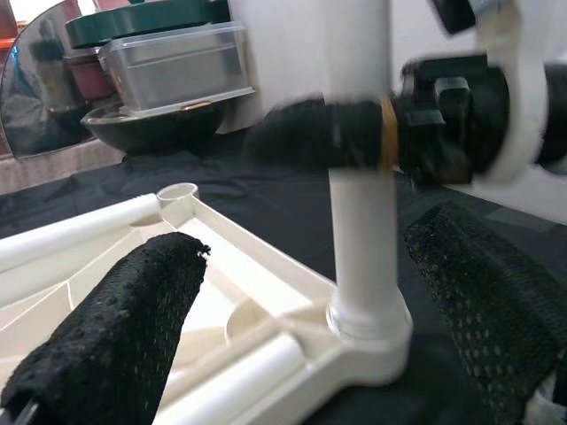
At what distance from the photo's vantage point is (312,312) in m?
0.258

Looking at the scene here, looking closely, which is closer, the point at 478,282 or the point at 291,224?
the point at 478,282

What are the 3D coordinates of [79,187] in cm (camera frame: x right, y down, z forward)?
(-36.8, -4.7, 63.8)

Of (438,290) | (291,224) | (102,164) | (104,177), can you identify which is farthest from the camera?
(102,164)

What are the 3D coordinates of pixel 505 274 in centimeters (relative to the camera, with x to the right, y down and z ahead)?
(4.1, 1.1, 6.6)

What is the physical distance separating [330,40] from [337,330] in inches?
6.76

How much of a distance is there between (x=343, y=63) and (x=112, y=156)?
965 millimetres

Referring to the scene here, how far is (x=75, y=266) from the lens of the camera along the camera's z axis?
391mm

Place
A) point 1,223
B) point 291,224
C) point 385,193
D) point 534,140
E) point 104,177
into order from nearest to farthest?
point 534,140
point 385,193
point 291,224
point 1,223
point 104,177

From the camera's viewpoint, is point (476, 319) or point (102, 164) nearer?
point (476, 319)

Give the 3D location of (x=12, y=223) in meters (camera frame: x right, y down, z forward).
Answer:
(-0.405, 0.015, 0.531)

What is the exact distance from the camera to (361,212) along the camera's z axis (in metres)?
0.197

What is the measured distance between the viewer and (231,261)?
36.2 centimetres

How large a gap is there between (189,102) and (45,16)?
0.503 metres

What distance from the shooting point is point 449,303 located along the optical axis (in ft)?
0.271

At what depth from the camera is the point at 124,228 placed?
43.4cm

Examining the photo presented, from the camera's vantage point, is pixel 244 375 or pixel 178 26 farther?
pixel 178 26

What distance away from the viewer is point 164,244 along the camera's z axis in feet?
0.277

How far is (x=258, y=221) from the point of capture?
43.2 centimetres

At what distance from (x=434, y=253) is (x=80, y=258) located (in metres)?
0.417

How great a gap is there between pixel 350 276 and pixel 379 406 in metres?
0.078

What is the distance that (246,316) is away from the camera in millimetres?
267

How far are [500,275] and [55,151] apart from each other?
108.5 centimetres
